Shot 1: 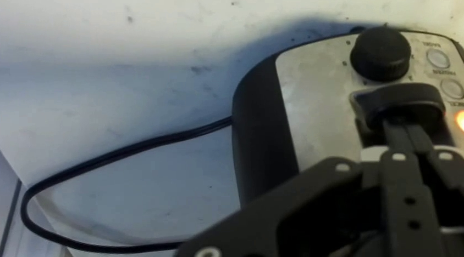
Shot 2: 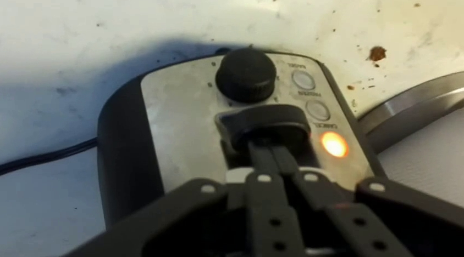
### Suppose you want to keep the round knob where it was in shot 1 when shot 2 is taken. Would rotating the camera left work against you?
no

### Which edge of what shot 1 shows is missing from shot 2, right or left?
left

